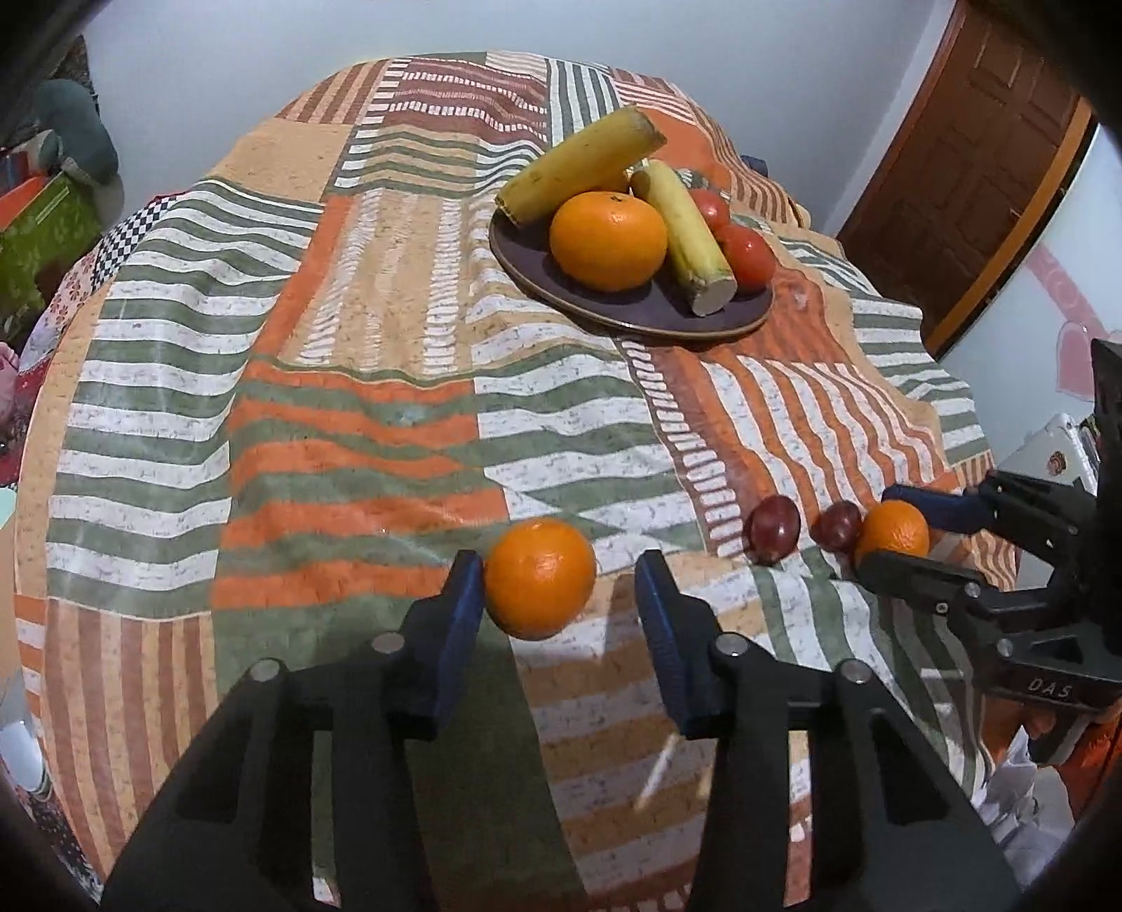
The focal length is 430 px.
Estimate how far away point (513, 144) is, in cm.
32.7
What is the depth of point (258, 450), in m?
0.131
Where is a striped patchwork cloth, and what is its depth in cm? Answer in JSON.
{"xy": [309, 393], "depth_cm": 15.8}
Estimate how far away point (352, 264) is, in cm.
22.4
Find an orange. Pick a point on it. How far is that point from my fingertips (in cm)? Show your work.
Where the fingertips would meet: pixel (561, 565), depth ~ 13.1 cm
Orange: pixel (539, 574), depth ~ 10.9 cm
Ahead = object depth - fingertip depth = 10.9 - 13.1 = -2.2 cm
Right of the fingertips ~ -0.6 cm
Down from the fingertips ~ -0.3 cm
Straight-line distance = sqrt(ahead**2 + right**2 + down**2) = sqrt((-2.2)**2 + (-0.6)**2 + (-0.3)**2) = 2.3 cm
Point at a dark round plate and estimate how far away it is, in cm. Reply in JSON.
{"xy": [656, 309], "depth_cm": 24.4}
